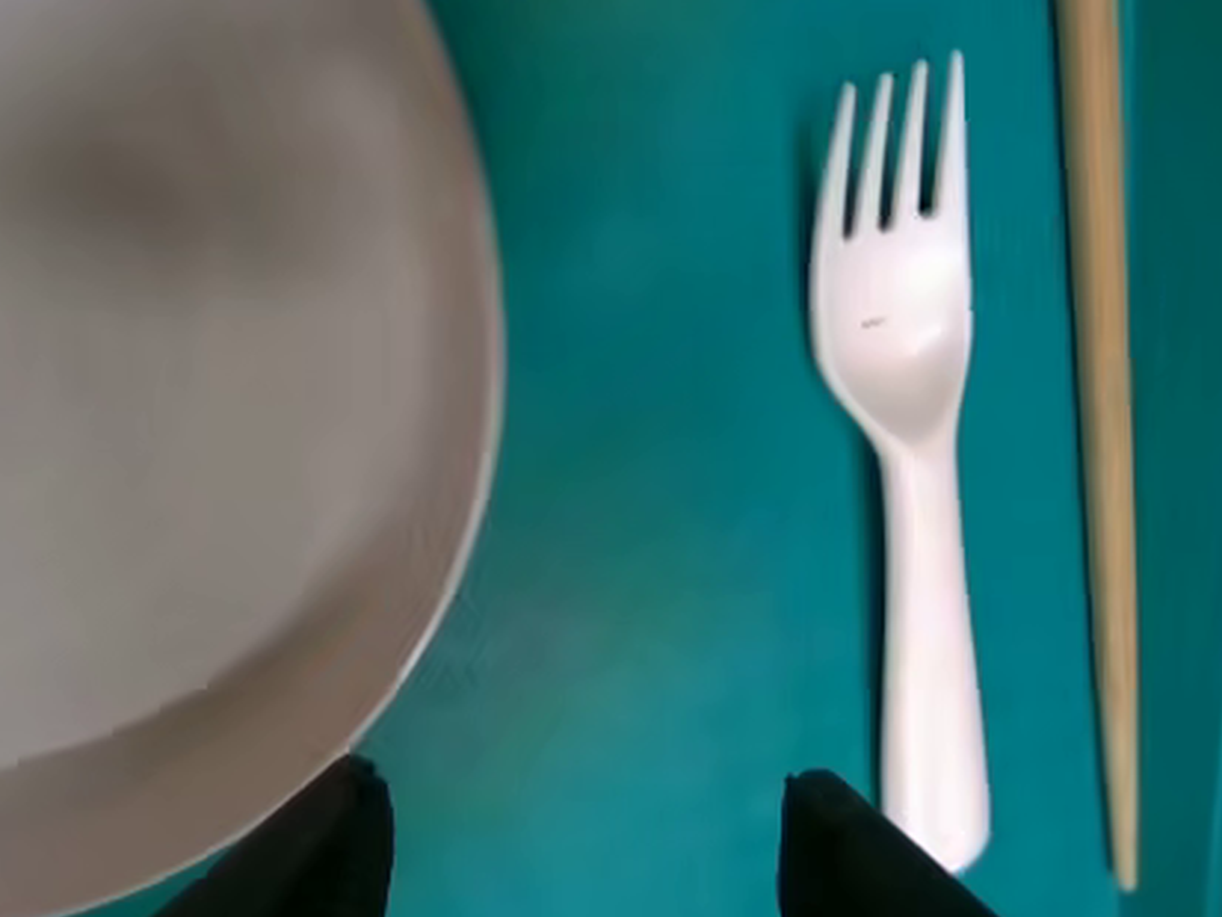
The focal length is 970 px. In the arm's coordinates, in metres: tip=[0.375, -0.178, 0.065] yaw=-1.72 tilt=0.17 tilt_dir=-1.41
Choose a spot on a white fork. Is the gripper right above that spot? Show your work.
White fork: at (918, 492)
Where the gripper would land: (516, 517)
Gap right in the image: about 0.064 m
Gap up in the image: about 0.004 m
Image right, in the arm's axes = (cos(yaw), sin(yaw)) = (cos(-1.72), sin(-1.72)) = (-0.149, -0.989)
Image up, in the arm's axes = (-sin(yaw), cos(yaw)) = (0.989, -0.149)
Move = gap right * image right + gap up * image up = 0.064 * (-0.149, -0.989) + 0.004 * (0.989, -0.149) = (-0.006, -0.064) m
Goal = tip + move = (0.375, -0.178) + (-0.006, -0.064) = (0.369, -0.242) m
Length of the move = sqrt((-0.006)^2 + (-0.064)^2) = 0.064 m
Lined up (within 0.02 m)? 0.064 >= 0.02, so no
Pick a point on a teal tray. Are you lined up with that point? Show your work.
Teal tray: at (646, 584)
Where the gripper would land: (516, 517)
Gap right in the image: about 0.021 m
Gap up in the image: about -0.015 m
Image right, in the arm's axes = (cos(yaw), sin(yaw)) = (cos(-1.72), sin(-1.72)) = (-0.149, -0.989)
Image up, in the arm's axes = (-sin(yaw), cos(yaw)) = (0.989, -0.149)
Move = gap right * image right + gap up * image up = 0.021 * (-0.149, -0.989) + (-0.015) * (0.989, -0.149) = (-0.018, -0.019) m
Goal = tip + move = (0.375, -0.178) + (-0.018, -0.019) = (0.357, -0.197) m
Length of the move = sqrt((-0.018)^2 + (-0.019)^2) = 0.026 m
Lined up (within 0.02 m)? 0.026 >= 0.02, so no
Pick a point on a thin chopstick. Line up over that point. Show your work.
Thin chopstick: at (1096, 377)
Where the gripper would land: (516, 517)
Gap right in the image: about 0.096 m
Gap up in the image: about 0.021 m
Image right, in the arm's axes = (cos(yaw), sin(yaw)) = (cos(-1.72), sin(-1.72)) = (-0.149, -0.989)
Image up, in the arm's axes = (-sin(yaw), cos(yaw)) = (0.989, -0.149)
Move = gap right * image right + gap up * image up = 0.096 * (-0.149, -0.989) + 0.021 * (0.989, -0.149) = (0.006, -0.098) m
Goal = tip + move = (0.375, -0.178) + (0.006, -0.098) = (0.381, -0.276) m
Length of the move = sqrt(0.006^2 + (-0.098)^2) = 0.098 m
Already lined up (within 0.02 m)? 0.098 >= 0.02, so no
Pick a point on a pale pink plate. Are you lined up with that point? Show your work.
Pale pink plate: at (25, 377)
Where the gripper would land: (516, 517)
Gap right in the image: about -0.068 m
Gap up in the image: about 0.027 m
Image right, in the arm's axes = (cos(yaw), sin(yaw)) = (cos(-1.72), sin(-1.72)) = (-0.149, -0.989)
Image up, in the arm's axes = (-sin(yaw), cos(yaw)) = (0.989, -0.149)
Move = gap right * image right + gap up * image up = -0.068 * (-0.149, -0.989) + 0.027 * (0.989, -0.149) = (0.037, 0.063) m
Goal = tip + move = (0.375, -0.178) + (0.037, 0.063) = (0.412, -0.115) m
Length of the move = sqrt(0.037^2 + 0.063^2) = 0.073 m
Lined up (within 0.02 m)? 0.073 >= 0.02, so no
